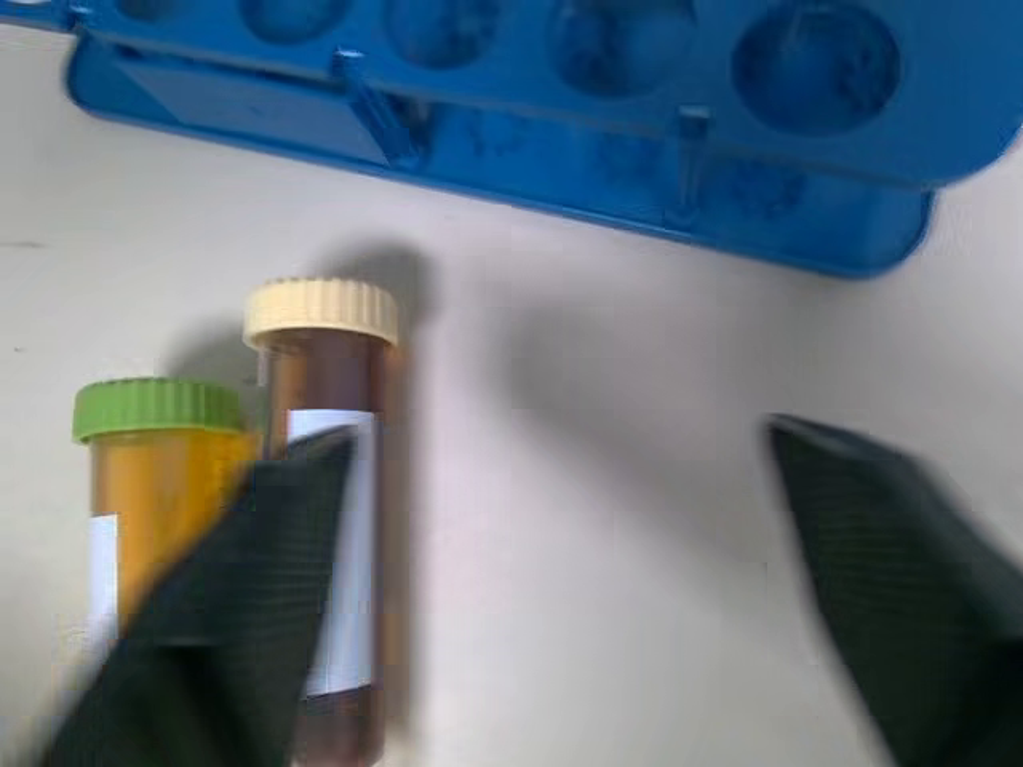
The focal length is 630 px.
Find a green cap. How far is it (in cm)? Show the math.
Position in the image: (130, 403)
Opposite edges: (154, 377), (158, 429)
Size in the image = sqrt((158 - 154)**2 + (429 - 377)**2) = 52 px
Physical size ~ 1.2 cm
Depth = focal length * physical size / size in the image = 630 * 1.2 / 52 = 14.5 cm
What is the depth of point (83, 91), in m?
0.193
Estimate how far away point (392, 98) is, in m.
0.145
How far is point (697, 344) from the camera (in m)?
0.155
